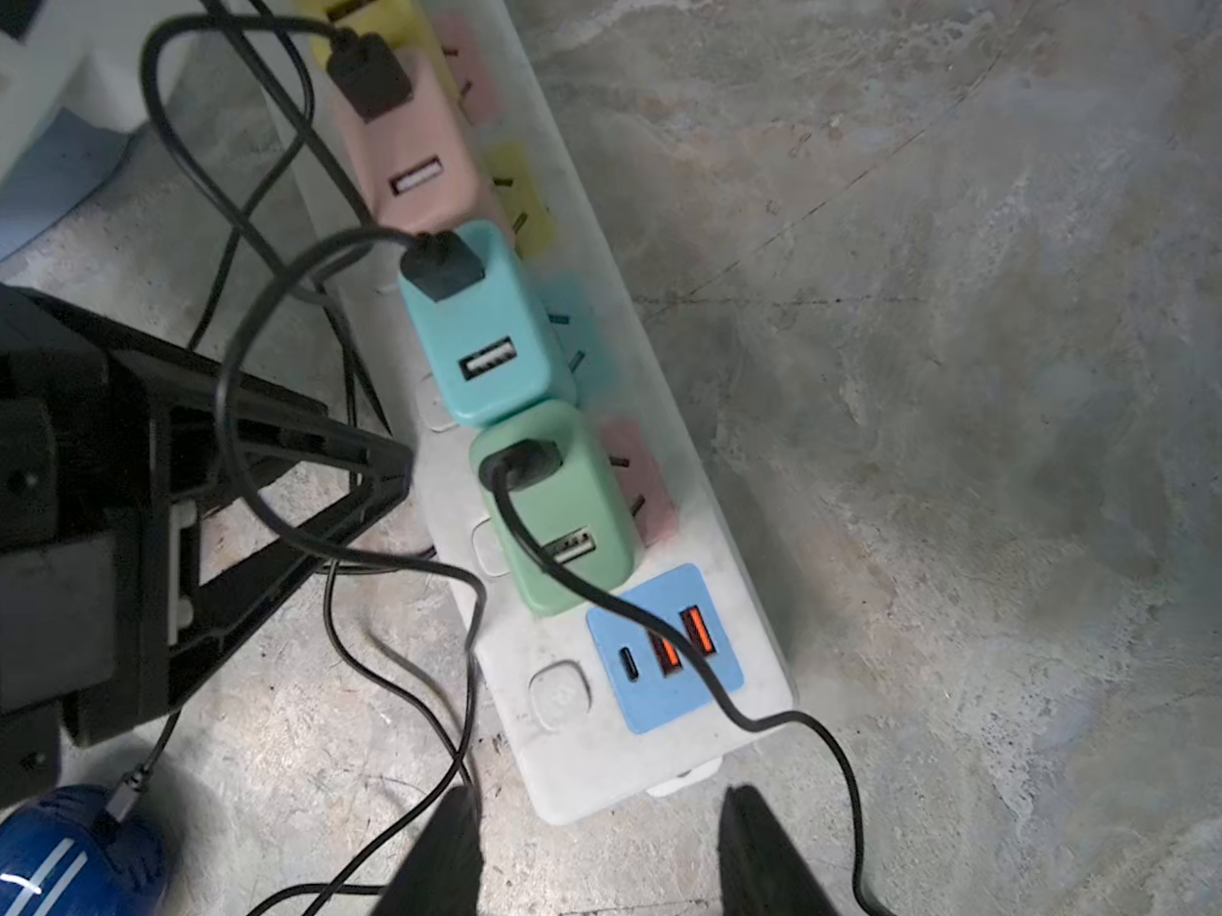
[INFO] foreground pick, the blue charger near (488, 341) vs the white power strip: blue charger
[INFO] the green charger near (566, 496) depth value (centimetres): 14.0
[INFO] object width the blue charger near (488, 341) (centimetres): 2.7
